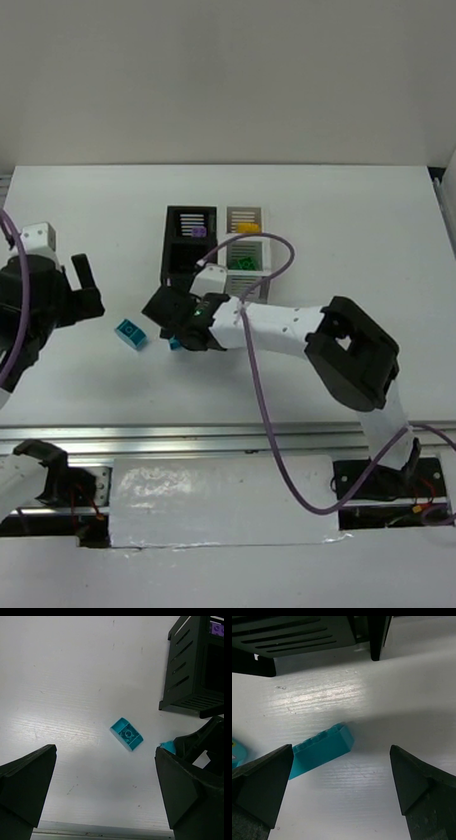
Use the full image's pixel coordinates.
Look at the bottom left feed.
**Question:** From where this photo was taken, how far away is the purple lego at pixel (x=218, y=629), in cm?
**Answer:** The depth is 34.4 centimeters.

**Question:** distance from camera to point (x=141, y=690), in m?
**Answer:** The camera is 0.400 meters from point (x=141, y=690).

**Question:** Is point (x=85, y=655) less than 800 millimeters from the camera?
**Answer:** Yes.

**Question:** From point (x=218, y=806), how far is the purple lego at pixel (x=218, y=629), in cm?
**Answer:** About 39.1 centimeters, straight-line.

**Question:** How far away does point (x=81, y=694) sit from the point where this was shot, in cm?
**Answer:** Somewhere near 37.9 centimeters.

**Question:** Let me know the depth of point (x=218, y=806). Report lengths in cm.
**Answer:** The depth is 6.1 centimeters.

